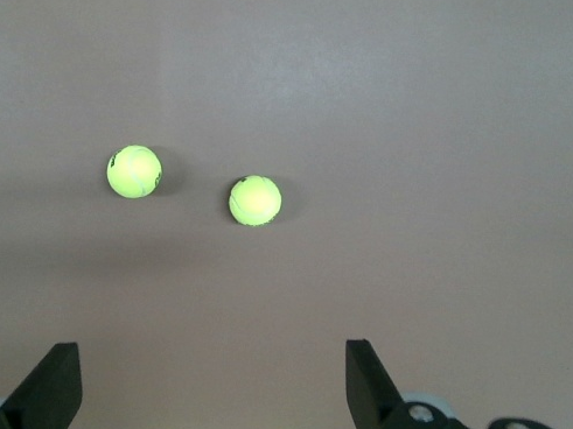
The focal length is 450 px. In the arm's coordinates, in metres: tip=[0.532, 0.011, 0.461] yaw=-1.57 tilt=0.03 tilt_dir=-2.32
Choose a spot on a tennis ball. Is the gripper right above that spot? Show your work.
Tennis ball: at (135, 170)
Where the gripper would land: (224, 182)
Offset right in the image ≈ -0.106 m
Offset up in the image ≈ 0.024 m
Image right, in the arm's axes = (cos(yaw), sin(yaw)) = (cos(-1.57), sin(-1.57)) = (0.001, -1.000)
Image up, in the arm's axes = (-sin(yaw), cos(yaw)) = (1.000, 0.001)
Move = offset right * image right + offset up * image up = -0.106 * (0.001, -1.000) + 0.024 * (1.000, 0.001) = (0.024, 0.106) m
Target = tip + move = (0.532, 0.011) + (0.024, 0.106) = (0.556, 0.117) m
Distance to move = sqrt(0.024^2 + 0.106^2) = 0.109 m
Lined up (within 0.02 m)? 0.109 >= 0.02, so no
